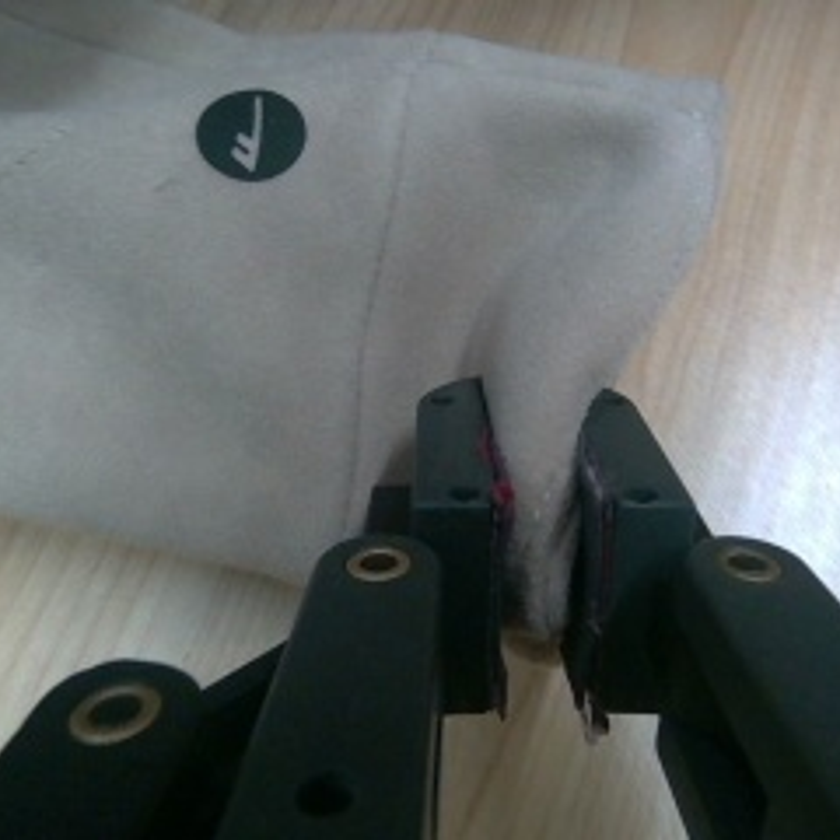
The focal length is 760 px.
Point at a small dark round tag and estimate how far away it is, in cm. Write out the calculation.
Location: (250, 127)
Endpoints: (197, 136), (306, 136)
Span in the image = 306 − 197 = 109 px
Real span ≈ 2.0 cm
Distance from the camera = focal length × real span / span in the image = 760 × 2.0 / 109 = 13.9 cm
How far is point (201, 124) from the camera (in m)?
0.138
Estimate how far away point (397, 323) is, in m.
0.121
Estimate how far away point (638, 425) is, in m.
0.094
